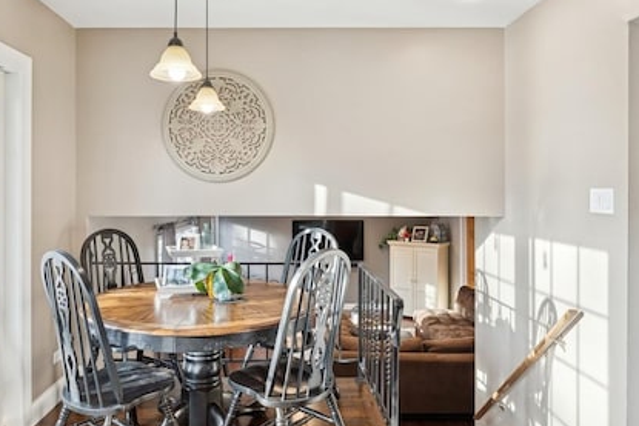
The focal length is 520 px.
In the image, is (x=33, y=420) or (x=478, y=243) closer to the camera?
(x=33, y=420)

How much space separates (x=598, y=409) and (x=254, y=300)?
68.2 inches

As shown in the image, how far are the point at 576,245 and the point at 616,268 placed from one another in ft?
1.10

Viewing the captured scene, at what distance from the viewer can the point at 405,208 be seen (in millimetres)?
3637

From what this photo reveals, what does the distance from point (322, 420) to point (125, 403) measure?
1.10 metres

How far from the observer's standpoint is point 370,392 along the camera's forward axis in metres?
3.24

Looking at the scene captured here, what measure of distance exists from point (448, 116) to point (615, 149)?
1304 mm

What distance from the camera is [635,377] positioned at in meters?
2.46

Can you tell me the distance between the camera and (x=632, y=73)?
7.91 ft

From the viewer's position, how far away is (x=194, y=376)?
2.57m

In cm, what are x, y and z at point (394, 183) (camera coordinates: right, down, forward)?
(51, -21, 364)

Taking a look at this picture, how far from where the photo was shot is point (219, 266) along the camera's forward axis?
8.83 feet

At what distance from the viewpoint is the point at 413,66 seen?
3615 millimetres

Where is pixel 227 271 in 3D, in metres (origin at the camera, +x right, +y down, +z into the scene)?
(-0.48, 0.30, 2.62)

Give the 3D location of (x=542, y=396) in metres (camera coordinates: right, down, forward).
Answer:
(1.28, 1.06, 3.16)

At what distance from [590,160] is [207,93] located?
6.56 ft

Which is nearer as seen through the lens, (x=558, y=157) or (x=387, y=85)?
(x=558, y=157)

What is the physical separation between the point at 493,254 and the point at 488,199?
0.45 meters

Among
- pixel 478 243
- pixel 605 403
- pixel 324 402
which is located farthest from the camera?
pixel 478 243

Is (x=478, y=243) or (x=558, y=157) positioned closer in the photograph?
(x=558, y=157)

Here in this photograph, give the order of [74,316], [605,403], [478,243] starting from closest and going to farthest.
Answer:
[74,316], [605,403], [478,243]

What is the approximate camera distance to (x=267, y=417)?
2817 mm

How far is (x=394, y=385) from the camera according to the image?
2379 mm
